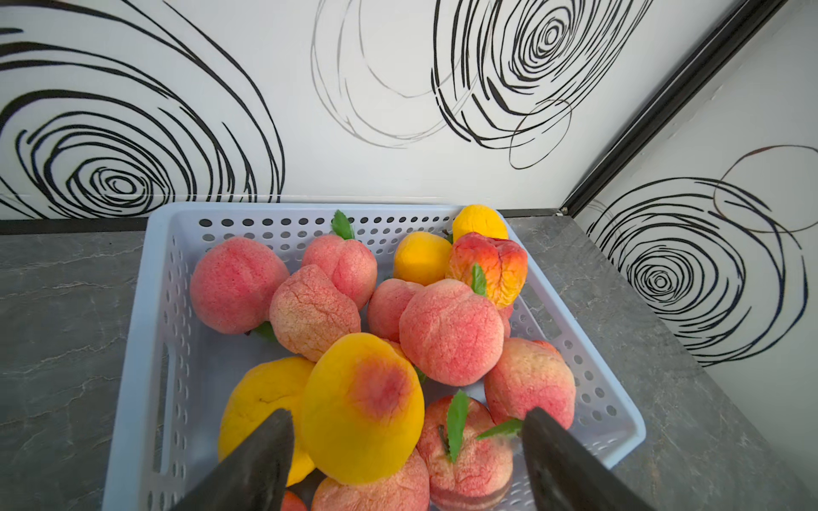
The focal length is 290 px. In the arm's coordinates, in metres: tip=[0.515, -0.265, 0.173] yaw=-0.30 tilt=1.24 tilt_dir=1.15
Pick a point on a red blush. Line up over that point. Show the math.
Red blush: pixel (385, 388)
Spot straight below the gripper: (363, 457)
Gap right in the picture ≈ 0.005 m
Gap up in the picture ≈ 0.027 m
Picture right, in the arm's axes = (cos(yaw), sin(yaw)) = (cos(-0.30), sin(-0.30)) = (0.955, -0.296)
Picture up, in the arm's axes = (-sin(yaw), cos(yaw)) = (0.296, 0.955)
Move = gap right * picture right + gap up * picture up = 0.005 * (0.955, -0.296) + 0.027 * (0.296, 0.955) = (0.013, 0.024) m
Goal = tip + move = (0.515, -0.265) + (0.013, 0.024) = (0.528, -0.241) m
Length of the move = sqrt(0.013^2 + 0.024^2) = 0.027 m
Lined up before moving (within 0.02 m)? 0.027 >= 0.02, so no
